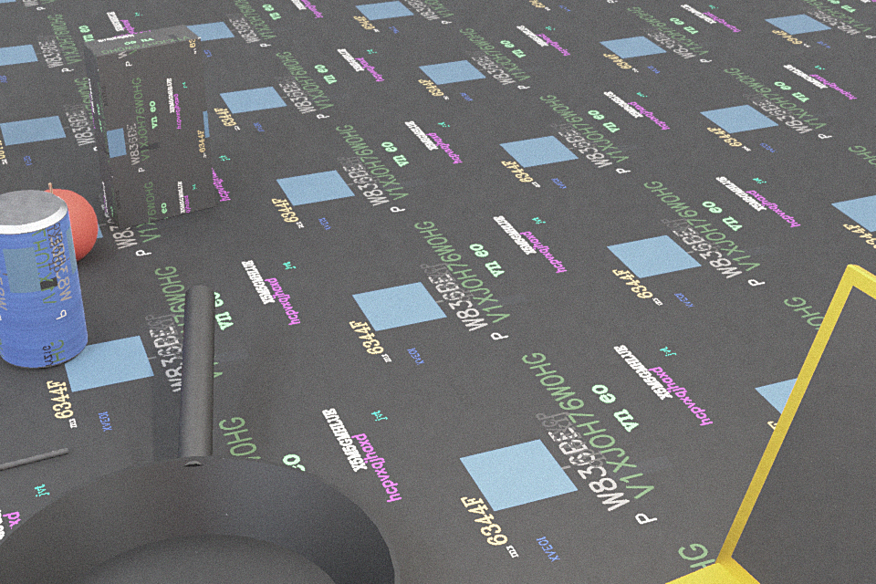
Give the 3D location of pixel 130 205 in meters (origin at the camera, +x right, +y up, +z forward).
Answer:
(-0.275, 0.077, 1.197)

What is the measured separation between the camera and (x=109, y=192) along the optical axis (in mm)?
1201

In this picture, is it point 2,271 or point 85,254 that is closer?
point 2,271

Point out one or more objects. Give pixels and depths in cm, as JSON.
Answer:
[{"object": "box", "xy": [151, 124], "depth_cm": 117.1}]

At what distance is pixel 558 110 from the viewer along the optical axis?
4.738 feet

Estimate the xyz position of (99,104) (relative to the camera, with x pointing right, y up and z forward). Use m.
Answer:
(-0.291, 0.161, 1.150)

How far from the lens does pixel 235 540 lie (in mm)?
834

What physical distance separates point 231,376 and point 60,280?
0.468 feet

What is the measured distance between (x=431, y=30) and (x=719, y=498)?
3.061 ft

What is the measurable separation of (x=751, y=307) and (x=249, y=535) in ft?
1.546

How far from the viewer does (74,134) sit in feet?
4.542

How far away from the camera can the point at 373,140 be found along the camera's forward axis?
1375mm

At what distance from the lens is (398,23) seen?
5.540ft

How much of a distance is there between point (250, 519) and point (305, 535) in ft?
0.129

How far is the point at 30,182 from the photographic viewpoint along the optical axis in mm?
1285

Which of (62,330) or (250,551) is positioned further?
(62,330)

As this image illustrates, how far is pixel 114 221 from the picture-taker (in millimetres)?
1210

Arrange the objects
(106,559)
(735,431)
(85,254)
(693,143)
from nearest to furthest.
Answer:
(106,559), (735,431), (85,254), (693,143)
